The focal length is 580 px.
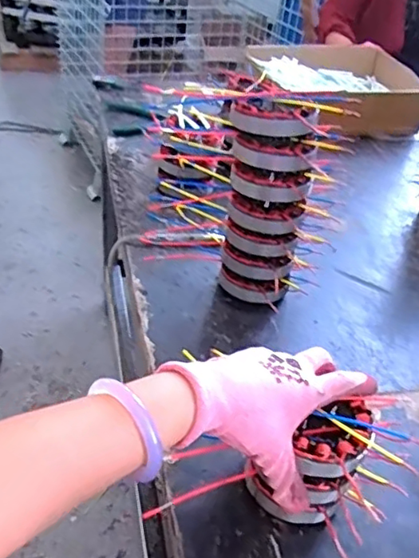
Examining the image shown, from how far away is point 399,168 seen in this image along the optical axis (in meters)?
1.08

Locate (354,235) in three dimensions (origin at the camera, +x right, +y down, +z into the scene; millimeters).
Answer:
(213, -63, 861)

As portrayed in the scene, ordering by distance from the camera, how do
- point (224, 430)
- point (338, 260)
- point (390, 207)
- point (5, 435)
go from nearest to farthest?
point (5, 435) < point (224, 430) < point (338, 260) < point (390, 207)

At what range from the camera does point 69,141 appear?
225.7 centimetres

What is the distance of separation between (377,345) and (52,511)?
0.45 metres

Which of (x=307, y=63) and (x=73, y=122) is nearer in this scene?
(x=307, y=63)

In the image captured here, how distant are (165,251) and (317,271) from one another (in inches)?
7.80

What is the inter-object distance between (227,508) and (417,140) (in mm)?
900

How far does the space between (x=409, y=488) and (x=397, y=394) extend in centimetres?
11.4

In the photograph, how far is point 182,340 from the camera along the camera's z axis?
64.7 cm

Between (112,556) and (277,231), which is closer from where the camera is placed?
(277,231)

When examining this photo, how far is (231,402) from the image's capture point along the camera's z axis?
375 mm

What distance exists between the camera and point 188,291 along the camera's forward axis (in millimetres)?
710

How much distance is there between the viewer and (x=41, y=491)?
0.31 metres

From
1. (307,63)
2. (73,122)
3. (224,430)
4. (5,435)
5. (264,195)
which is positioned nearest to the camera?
(5,435)

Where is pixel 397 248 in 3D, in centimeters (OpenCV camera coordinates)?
(27.4, -4.4, 85.6)

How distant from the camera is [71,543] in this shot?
985 mm

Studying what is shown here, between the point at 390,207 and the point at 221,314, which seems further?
the point at 390,207

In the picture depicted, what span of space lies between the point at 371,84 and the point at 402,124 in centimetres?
19.6

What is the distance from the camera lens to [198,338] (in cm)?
65.2

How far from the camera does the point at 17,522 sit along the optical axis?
0.977 feet

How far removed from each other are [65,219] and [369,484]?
150.6cm

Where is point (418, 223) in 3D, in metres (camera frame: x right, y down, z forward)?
(0.330, -0.087, 0.929)
